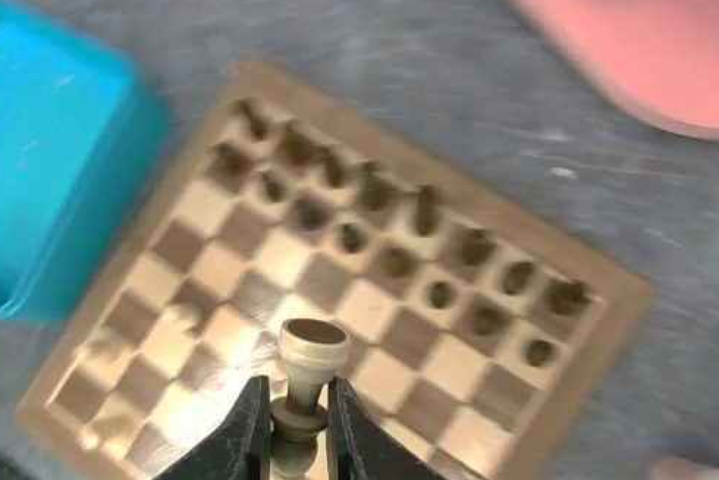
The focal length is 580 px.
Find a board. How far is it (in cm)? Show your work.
Pixel: (483, 319)
Edge pixels: (126, 238), (534, 478)
Size in the image = sqrt((534 - 126)^2 + (478 - 238)^2) = 473 px
Physical size: about 28.7 cm
Distance from the camera = focal length * physical size / size in the image = 580 * 28.7 / 473 = 35.2 cm
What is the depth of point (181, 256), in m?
0.36
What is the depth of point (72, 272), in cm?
38.0
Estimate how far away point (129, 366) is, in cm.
36.4
